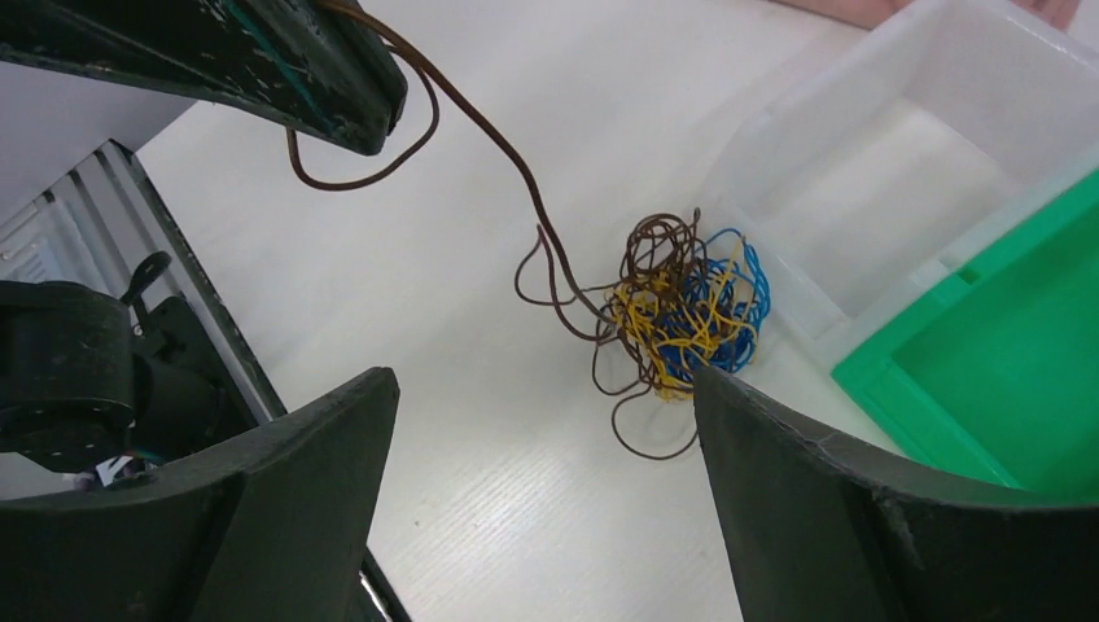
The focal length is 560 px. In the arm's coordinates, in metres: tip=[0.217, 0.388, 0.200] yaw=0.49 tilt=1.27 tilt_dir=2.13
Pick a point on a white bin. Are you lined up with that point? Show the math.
White bin: pixel (898, 161)
Going straight down, the gripper lands at: (617, 460)
Gap right in the image ≈ 0.182 m
Gap up in the image ≈ 0.175 m
Image right, in the arm's axes = (cos(yaw), sin(yaw)) = (cos(0.49), sin(0.49)) = (0.882, 0.471)
Image up, in the arm's axes = (-sin(yaw), cos(yaw)) = (-0.471, 0.882)
Move = gap right * image right + gap up * image up = 0.182 * (0.882, 0.471) + 0.175 * (-0.471, 0.882) = (0.078, 0.240) m
New position = tip + move = (0.217, 0.388) + (0.078, 0.240) = (0.295, 0.628) m
Length of the move = sqrt(0.078^2 + 0.240^2) = 0.252 m
Lined up (within 0.02 m)? 0.252 >= 0.02, so no
